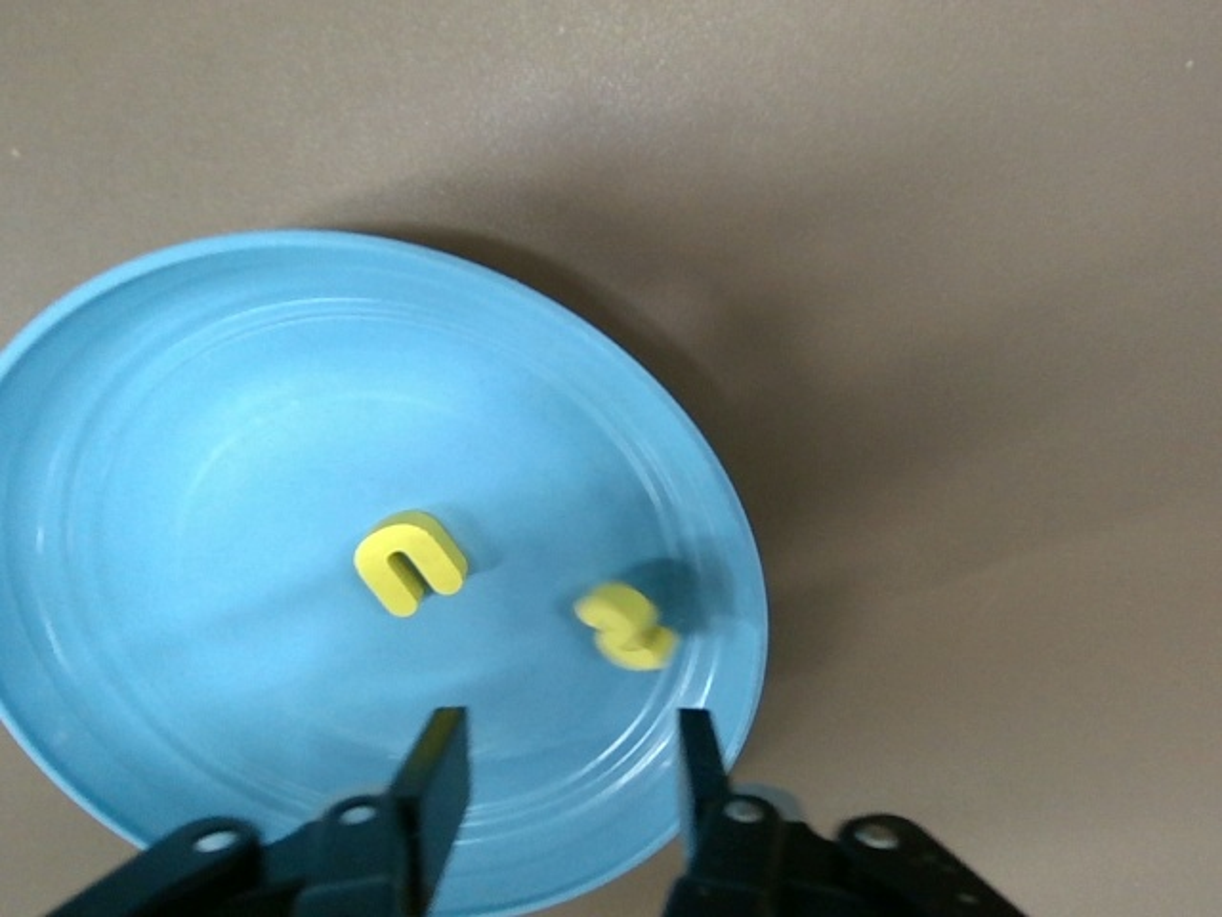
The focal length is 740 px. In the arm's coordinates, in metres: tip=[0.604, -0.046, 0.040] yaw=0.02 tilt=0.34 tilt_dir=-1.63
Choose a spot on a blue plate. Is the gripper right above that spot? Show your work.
Blue plate: at (174, 402)
Going straight down, the gripper lands at: (581, 644)
Error right in the picture ≈ -0.093 m
Error up in the picture ≈ 0.070 m
Picture right, in the arm's axes = (cos(yaw), sin(yaw)) = (cos(0.02), sin(0.02)) = (1.000, 0.020)
Picture up, in the arm's axes = (-sin(yaw), cos(yaw)) = (-0.020, 1.000)
Move = error right × picture right + error up × picture up = -0.093 × (1.000, 0.020) + 0.070 × (-0.020, 1.000) = (-0.094, 0.068) m
Goal = tip + move = (0.604, -0.046) + (-0.094, 0.068) = (0.510, 0.022) m
Length of the move = √((-0.094)² + 0.068²) = 0.116 m
Lined up (within 0.02 m)? 0.116 ≥ 0.02, so no
